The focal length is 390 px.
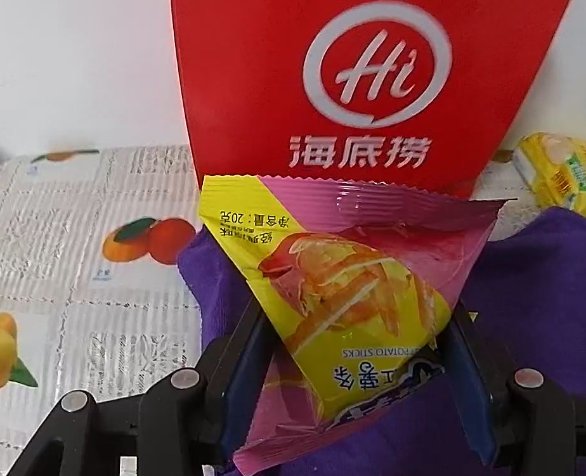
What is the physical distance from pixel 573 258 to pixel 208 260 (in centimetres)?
29.8

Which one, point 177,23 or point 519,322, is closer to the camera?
point 177,23

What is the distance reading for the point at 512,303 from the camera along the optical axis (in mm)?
273

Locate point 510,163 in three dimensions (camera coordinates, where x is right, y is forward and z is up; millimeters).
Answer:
(248, 391, 84)

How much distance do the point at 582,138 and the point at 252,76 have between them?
0.454m

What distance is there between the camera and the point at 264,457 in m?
0.121

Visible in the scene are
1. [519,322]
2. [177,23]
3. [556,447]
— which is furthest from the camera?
[519,322]

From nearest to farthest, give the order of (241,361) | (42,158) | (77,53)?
(241,361)
(77,53)
(42,158)

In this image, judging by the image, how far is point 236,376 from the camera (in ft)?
0.261

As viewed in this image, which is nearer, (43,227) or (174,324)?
(174,324)

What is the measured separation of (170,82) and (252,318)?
0.294m

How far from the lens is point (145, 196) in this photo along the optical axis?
338 mm

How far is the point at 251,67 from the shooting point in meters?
0.195

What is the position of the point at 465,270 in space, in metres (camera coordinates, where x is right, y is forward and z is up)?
(0.048, 0.102, -0.010)

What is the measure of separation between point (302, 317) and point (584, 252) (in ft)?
1.000

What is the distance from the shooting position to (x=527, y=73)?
0.199 metres

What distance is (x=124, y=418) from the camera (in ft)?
0.241

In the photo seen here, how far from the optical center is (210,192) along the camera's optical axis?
123mm

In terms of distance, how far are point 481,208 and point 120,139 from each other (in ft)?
1.176

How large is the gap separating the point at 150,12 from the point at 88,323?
24.6 centimetres

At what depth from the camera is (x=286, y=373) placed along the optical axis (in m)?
0.105

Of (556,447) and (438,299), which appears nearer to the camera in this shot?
(556,447)

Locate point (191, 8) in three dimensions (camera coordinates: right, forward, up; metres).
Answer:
(-0.054, 0.164, 0.110)
